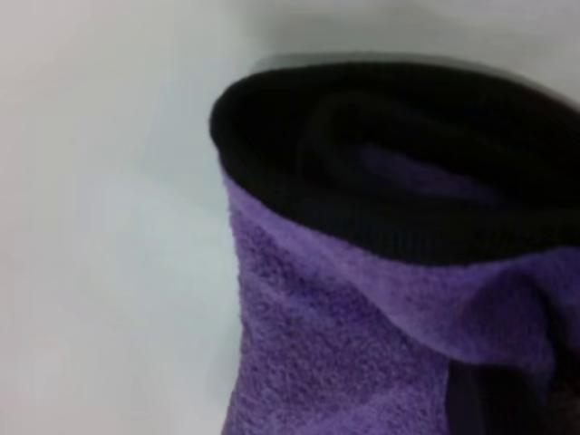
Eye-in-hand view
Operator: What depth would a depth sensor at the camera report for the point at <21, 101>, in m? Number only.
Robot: 0.129
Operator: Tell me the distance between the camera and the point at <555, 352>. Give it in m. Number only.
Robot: 0.113
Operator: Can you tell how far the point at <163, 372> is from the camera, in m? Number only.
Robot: 0.162
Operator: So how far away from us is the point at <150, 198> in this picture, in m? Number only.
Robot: 0.132
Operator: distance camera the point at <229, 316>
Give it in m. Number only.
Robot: 0.143
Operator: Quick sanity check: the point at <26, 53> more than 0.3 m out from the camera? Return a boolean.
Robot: false
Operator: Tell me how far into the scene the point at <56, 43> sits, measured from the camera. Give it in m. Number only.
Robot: 0.119
